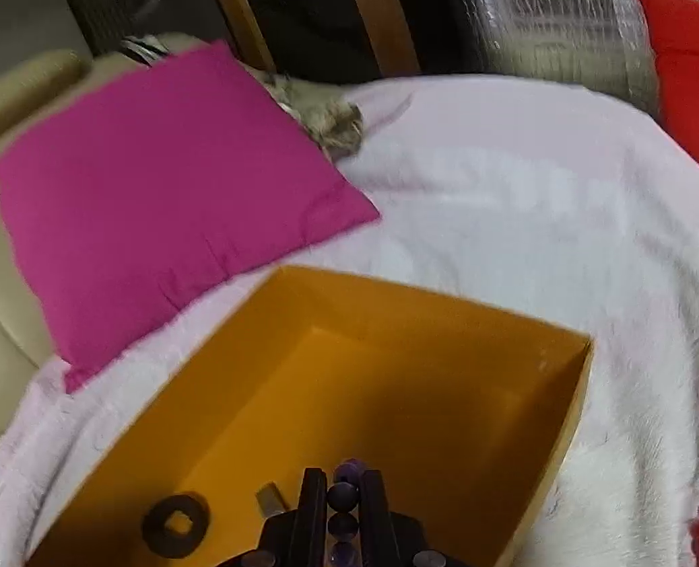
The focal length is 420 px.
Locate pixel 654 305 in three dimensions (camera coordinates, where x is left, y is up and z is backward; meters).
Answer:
(-0.214, -0.002, -0.235)

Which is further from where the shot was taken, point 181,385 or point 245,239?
point 245,239

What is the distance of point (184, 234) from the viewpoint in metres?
0.386

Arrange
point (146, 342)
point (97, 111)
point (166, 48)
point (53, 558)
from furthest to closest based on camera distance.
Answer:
point (166, 48) > point (97, 111) > point (146, 342) > point (53, 558)

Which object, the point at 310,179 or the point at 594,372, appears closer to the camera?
the point at 594,372

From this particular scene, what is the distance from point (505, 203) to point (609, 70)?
589 mm

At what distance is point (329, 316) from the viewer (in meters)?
0.280

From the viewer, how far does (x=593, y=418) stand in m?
0.188

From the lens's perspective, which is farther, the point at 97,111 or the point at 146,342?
the point at 97,111

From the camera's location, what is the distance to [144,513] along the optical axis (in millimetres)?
210

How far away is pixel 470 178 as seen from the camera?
0.454 metres

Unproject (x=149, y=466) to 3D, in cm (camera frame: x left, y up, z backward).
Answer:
(12.4, -10.7, -21.4)

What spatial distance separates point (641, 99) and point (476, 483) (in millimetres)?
891

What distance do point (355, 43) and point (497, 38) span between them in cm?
31.1

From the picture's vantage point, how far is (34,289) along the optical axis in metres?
0.368

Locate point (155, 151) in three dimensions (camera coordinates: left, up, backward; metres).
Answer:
(0.207, 0.154, -0.405)

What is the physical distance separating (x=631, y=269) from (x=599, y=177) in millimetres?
142

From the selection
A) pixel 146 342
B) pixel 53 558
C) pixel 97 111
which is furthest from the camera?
pixel 97 111

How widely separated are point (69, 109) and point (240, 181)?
274 mm

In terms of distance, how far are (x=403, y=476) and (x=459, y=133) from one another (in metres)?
0.412

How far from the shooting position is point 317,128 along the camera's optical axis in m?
0.499

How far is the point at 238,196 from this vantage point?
1.339ft

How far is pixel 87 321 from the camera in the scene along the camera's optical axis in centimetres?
35.9
